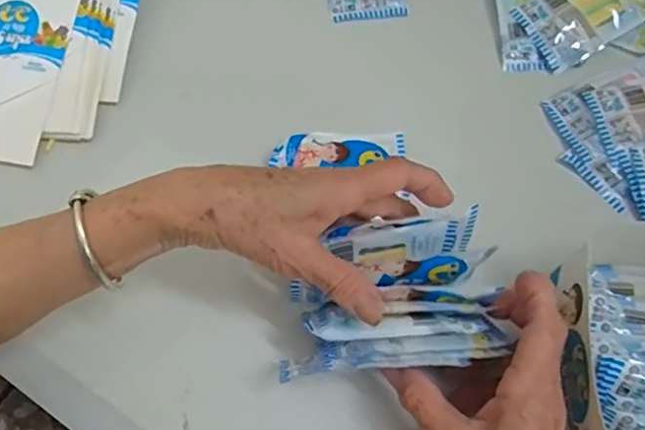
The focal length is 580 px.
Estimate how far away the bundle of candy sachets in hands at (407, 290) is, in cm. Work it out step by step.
Endpoints: (278, 375), (514, 338)
Actual size ≈ 14.5 cm
Size in pixels = √((514 - 278)² + (375 - 338)²) = 239 px
Distance from the camera = focal length × actual size / size in pixels = 580 × 14.5 / 239 = 35.2 cm
